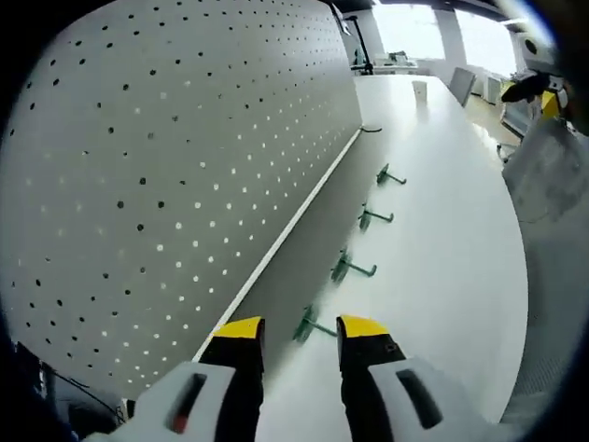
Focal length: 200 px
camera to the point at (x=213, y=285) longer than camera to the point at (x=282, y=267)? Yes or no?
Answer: no
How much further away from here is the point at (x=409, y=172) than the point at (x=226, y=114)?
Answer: 13.0 cm more distance.
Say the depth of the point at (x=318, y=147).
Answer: Estimated at 31.0 cm.
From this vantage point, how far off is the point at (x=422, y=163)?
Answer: Close to 29.8 cm.
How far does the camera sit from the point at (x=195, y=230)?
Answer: About 16.5 cm from the camera.
